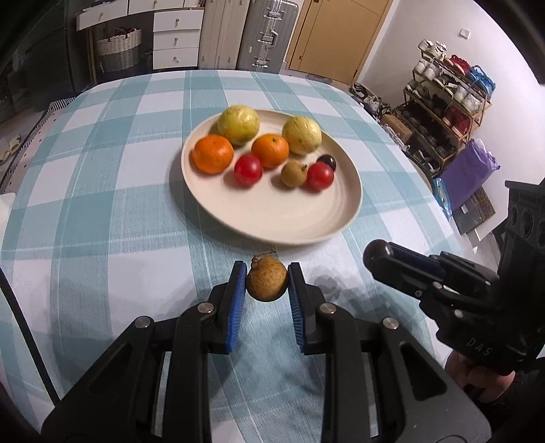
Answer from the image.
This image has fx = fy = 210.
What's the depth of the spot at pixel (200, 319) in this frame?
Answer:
It's 0.070 m away.
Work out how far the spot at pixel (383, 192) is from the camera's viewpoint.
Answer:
Maybe 0.304 m.
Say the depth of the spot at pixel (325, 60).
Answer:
Maybe 1.915 m.
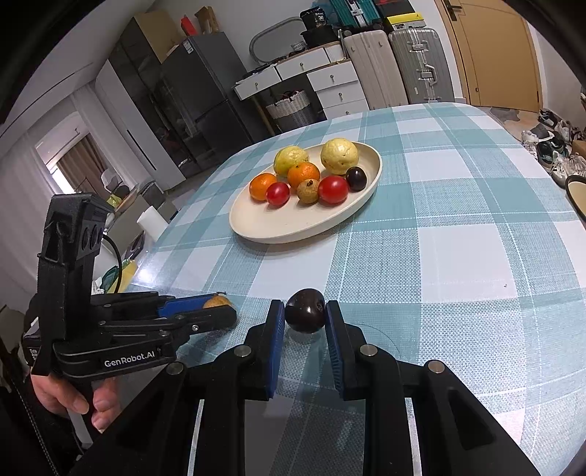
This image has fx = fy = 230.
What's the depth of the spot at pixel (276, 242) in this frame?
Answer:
It's 0.219 m away.
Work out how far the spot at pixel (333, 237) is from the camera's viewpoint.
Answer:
Maybe 0.215 m.
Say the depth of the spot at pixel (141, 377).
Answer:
Maybe 0.186 m.
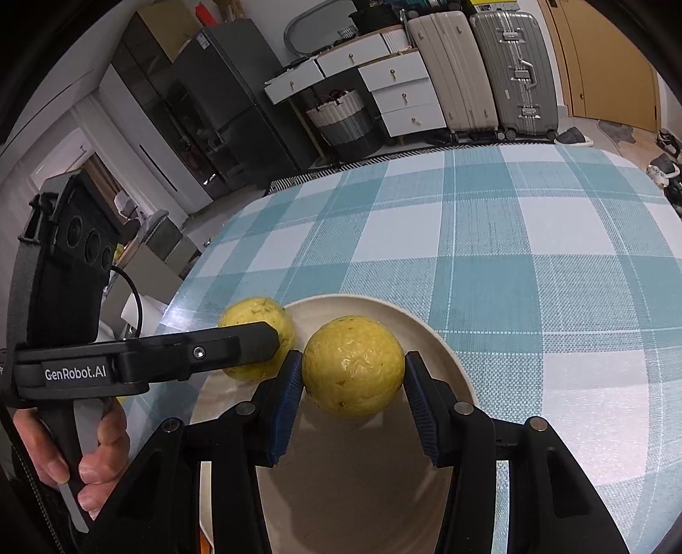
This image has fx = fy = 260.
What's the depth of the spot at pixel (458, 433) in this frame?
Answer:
It's 0.068 m away.
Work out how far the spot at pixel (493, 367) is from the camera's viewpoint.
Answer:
Maybe 0.129 m.
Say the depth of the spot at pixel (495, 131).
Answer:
Maybe 1.176 m.
